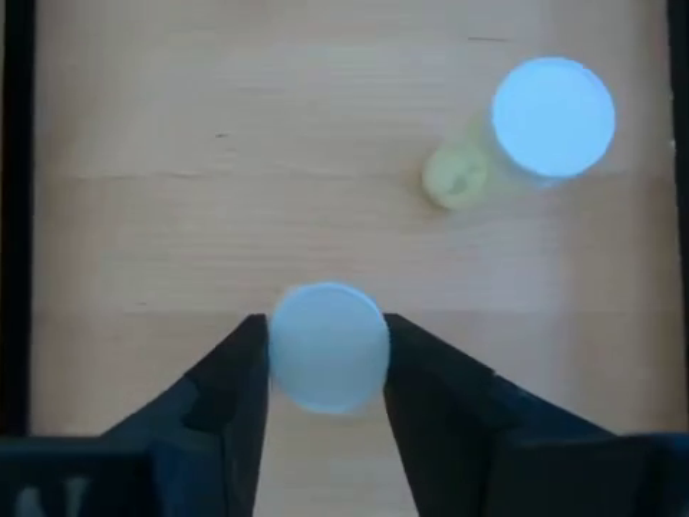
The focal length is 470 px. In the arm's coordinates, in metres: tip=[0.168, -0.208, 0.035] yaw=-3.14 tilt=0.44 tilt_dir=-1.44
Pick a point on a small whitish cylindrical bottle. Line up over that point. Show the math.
Small whitish cylindrical bottle: at (326, 346)
Going straight down, the gripper lands at: (327, 330)
Gap right in the image ≈ 0.000 m
Gap up in the image ≈ -0.002 m
Image right, in the arm's axes = (cos(yaw), sin(yaw)) = (cos(-3.14), sin(-3.14)) = (-1.000, -0.002)
Image up, in the arm's axes = (-sin(yaw), cos(yaw)) = (0.002, -1.000)
Move = gap right × image right + gap up × image up = 0.000 × (-1.000, -0.002) + (-0.002) × (0.002, -1.000) = (0.000, 0.002) m
Target = tip + move = (0.168, -0.208) + (0.000, 0.002) = (0.168, -0.206) m
Distance to move = √(0.000² + 0.002²) = 0.002 m
Lined up already (within 0.02 m)? 0.002 < 0.02, so yes
